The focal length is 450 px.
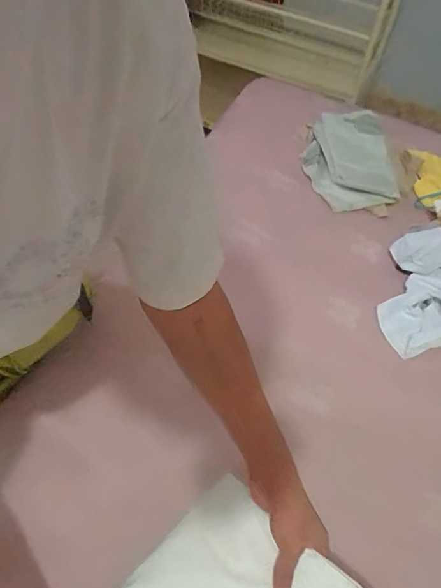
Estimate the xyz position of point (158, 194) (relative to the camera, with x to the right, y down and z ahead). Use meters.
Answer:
(-0.048, -0.076, 0.343)

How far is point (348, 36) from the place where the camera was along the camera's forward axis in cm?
164.1

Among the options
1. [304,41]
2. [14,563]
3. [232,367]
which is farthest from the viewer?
[304,41]

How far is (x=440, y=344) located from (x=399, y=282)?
0.150 metres

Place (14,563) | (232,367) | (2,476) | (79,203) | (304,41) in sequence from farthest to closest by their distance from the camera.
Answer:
1. (304,41)
2. (2,476)
3. (14,563)
4. (232,367)
5. (79,203)

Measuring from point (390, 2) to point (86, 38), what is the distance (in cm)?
166.3

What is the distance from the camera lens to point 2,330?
13.16 inches

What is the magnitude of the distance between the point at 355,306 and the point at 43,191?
69.8cm

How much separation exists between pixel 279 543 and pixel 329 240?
63.7 centimetres

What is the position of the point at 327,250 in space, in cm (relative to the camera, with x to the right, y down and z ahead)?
(22.3, -9.0, 93.9)

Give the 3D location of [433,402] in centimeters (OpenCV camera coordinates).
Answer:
(35.8, 18.1, 75.3)

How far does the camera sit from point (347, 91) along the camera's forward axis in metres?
1.678

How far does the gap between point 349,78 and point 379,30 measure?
0.173 metres

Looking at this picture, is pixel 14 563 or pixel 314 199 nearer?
pixel 14 563

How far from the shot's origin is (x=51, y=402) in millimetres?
674

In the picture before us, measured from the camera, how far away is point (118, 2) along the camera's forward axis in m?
0.235

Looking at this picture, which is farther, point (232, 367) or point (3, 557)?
point (3, 557)

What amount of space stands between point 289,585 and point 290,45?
1.855 meters

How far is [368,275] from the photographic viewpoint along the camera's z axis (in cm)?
89.3

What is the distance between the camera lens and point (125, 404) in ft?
2.256

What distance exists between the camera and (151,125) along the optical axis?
0.952ft

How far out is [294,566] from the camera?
451 mm

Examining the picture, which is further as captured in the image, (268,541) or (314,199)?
(314,199)
